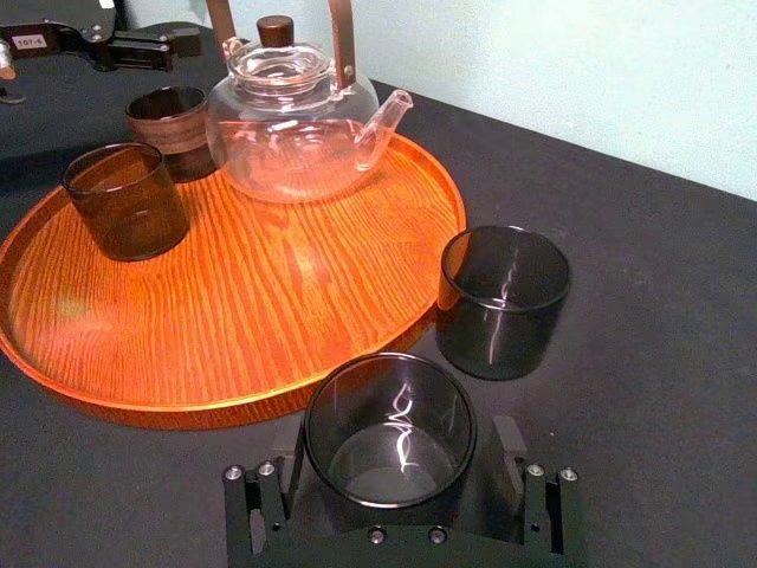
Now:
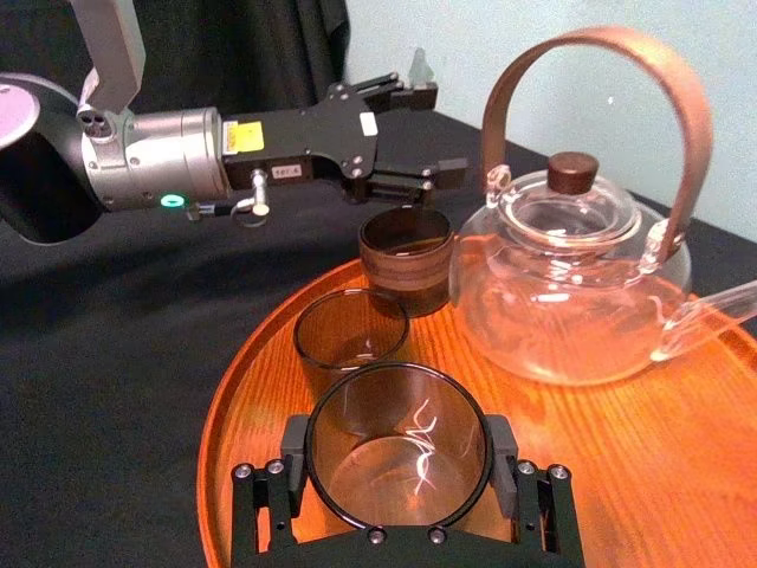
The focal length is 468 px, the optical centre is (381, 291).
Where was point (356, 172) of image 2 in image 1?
[96, 37]
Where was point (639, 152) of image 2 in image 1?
[376, 46]
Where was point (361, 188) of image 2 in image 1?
[105, 54]
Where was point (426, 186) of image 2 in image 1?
[164, 48]
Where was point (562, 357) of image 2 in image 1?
[294, 177]
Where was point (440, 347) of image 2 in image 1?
[211, 196]
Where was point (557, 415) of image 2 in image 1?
[299, 223]
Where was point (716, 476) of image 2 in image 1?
[400, 236]
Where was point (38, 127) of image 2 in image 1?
out of view
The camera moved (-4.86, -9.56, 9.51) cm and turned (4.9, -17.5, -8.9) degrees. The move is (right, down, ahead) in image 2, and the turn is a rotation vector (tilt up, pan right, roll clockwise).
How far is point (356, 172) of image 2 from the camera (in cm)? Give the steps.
Match in image 1: (96, 37)
Lens distortion: small
Without the rotation = (96, 37) rotated by (-4.9, 17.5, 8.9) degrees = (304, 86)
Disparity in y = 86 − 172 = -86 px
Pixels from centre = 86 − 291 = -205 px
Depth = (focal length × move down − pixels from centre × move ahead) / disparity = (468 × (-9.56) − (-205) × 9.51) / (-86) = (-4474.08 − (-1949.55)) / (-86) = -2524.53 / (-86) = 29.4 cm
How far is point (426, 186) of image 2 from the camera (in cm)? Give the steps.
Match in image 1: (164, 48)
Lens distortion: small
Without the rotation = (164, 48) rotated by (-4.9, 17.5, 8.9) degrees = (357, 96)
Disparity in y = 96 − 186 = -90 px
Pixels from centre = 96 − 291 = -195 px
Depth = (focal length × move down − pixels from centre × move ahead) / disparity = (468 × (-9.56) − (-195) × 9.51) / (-90) = (-4474.08 − (-1854.45)) / (-90) = -2619.63 / (-90) = 29.1 cm
